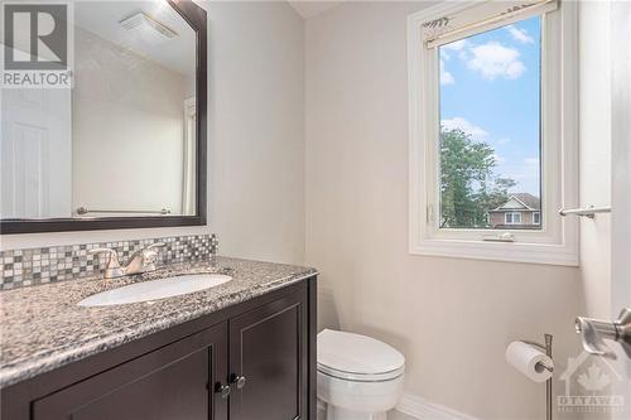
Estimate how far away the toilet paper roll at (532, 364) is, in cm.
125.6
